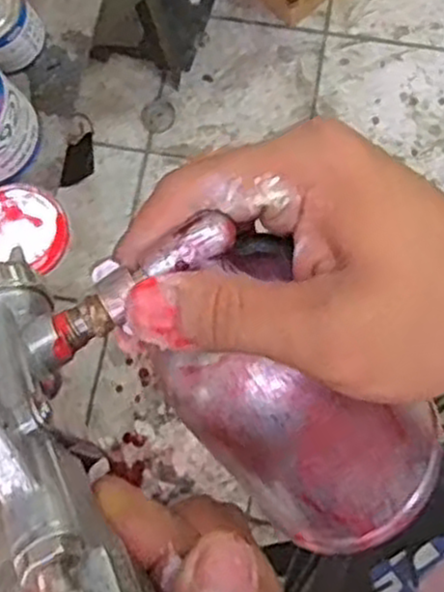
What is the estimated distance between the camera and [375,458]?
0.266 metres

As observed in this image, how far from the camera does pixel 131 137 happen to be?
1.512 metres

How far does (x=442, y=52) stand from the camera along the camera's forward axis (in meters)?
1.471

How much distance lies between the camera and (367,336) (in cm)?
20.3

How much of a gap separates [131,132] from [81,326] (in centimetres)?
133.5

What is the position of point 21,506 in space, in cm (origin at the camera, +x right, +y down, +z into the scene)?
(-4.4, 4.5, 18.5)

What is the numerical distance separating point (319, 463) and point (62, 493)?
0.093m

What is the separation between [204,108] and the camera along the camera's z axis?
1.499 m

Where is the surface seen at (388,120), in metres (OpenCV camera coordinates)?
(0.327, -0.344, 1.468)

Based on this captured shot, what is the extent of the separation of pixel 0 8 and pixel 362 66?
0.941 meters

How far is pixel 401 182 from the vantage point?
0.711ft

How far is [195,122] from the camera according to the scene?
149.6 cm

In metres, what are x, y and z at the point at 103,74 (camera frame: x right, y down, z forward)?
(-0.238, -0.446, 1.516)

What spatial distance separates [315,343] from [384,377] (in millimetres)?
20

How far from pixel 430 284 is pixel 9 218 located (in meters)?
0.604

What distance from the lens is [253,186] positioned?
0.722 feet

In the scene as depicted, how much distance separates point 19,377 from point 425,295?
10.9 cm

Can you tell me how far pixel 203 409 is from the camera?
243 millimetres
